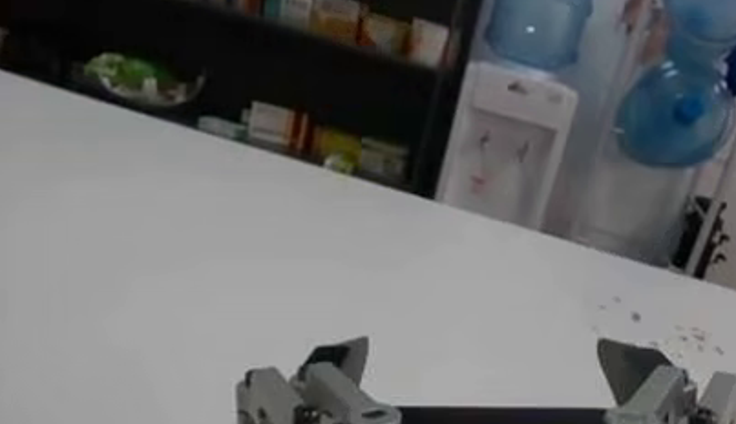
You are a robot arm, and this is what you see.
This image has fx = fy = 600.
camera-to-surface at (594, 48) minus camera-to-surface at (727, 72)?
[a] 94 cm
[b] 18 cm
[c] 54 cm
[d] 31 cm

[d]

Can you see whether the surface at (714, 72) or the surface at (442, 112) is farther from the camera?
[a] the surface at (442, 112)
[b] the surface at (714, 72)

[a]

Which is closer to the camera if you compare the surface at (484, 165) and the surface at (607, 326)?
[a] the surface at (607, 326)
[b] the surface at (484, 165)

[a]

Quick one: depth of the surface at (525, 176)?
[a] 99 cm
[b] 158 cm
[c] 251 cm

[b]

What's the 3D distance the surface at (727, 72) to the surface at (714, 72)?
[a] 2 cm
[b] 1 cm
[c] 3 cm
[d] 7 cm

[c]

